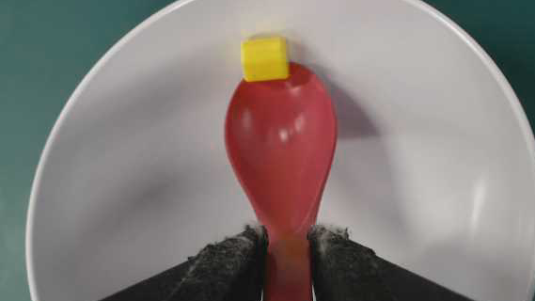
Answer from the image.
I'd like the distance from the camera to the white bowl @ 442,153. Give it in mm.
207 mm
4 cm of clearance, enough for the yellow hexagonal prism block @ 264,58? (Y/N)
Y
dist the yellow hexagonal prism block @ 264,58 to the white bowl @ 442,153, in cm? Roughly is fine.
7 cm
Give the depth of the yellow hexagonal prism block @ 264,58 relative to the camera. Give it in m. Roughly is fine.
0.20 m
